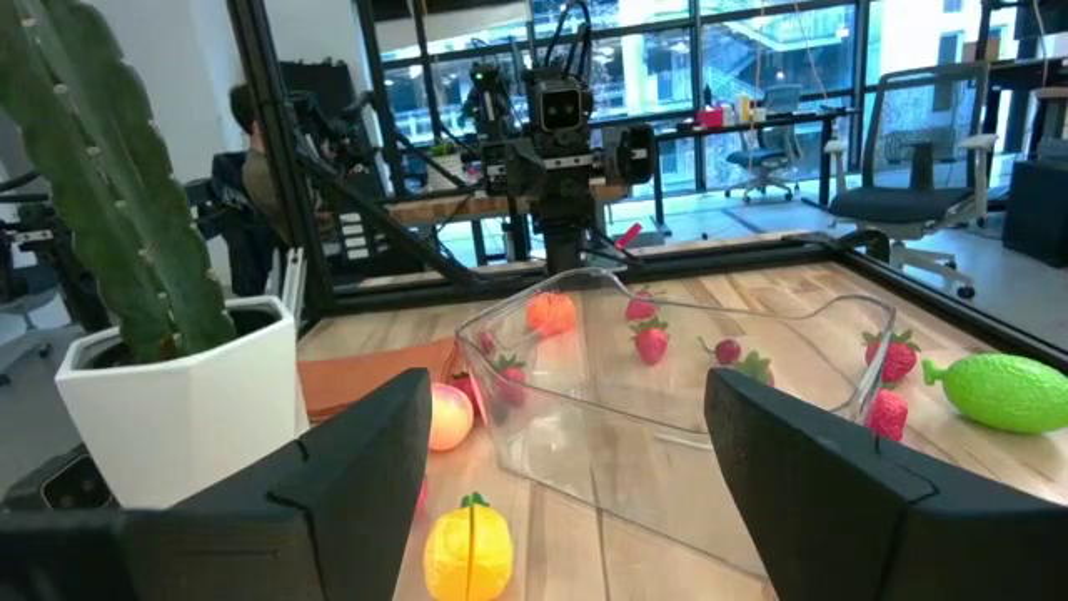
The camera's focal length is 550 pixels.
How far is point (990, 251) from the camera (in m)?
2.945
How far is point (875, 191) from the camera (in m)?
2.430
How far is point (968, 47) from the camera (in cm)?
319.0
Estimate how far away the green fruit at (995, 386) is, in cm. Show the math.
True size ≈ 4.9 cm
Edge pixels: (995, 354), (995, 426)
Size in pixels = 426 − 354 = 72 px
Distance from the camera = focal length × true size ÷ size in pixels = 550 × 4.9 ÷ 72 = 37.4 cm
